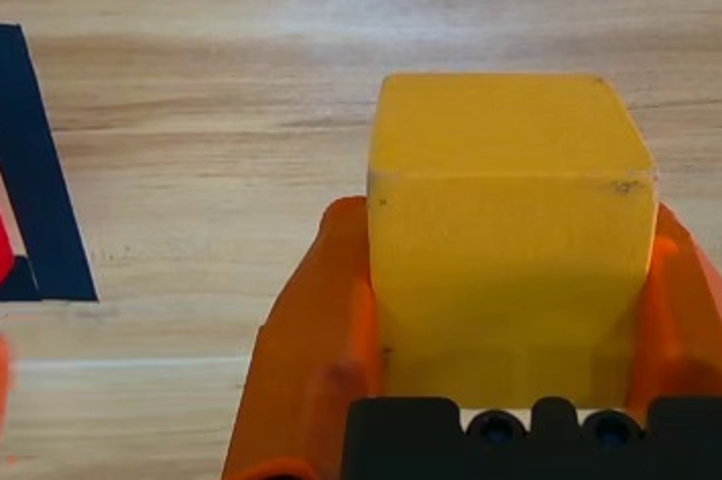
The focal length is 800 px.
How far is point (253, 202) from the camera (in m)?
0.264
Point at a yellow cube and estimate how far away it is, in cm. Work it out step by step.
Pixel: (511, 182)
Edges: (371, 240), (651, 240)
Span in the image = 651 - 371 = 280 px
Actual span ≈ 4.0 cm
Distance from the camera = focal length · actual span / span in the image = 800 · 4.0 / 280 = 11.4 cm
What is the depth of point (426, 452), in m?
0.077
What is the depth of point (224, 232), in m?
0.269
